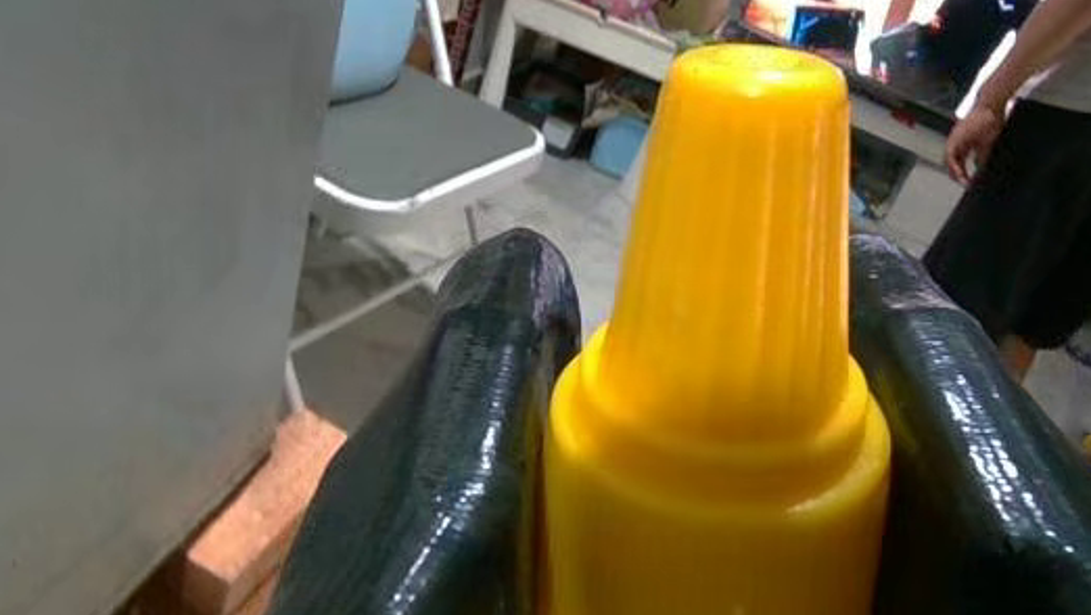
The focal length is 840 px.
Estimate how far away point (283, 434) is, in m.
0.852
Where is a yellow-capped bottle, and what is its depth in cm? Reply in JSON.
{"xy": [715, 404], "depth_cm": 6.1}
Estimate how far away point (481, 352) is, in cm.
7.1
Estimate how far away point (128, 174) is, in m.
0.470
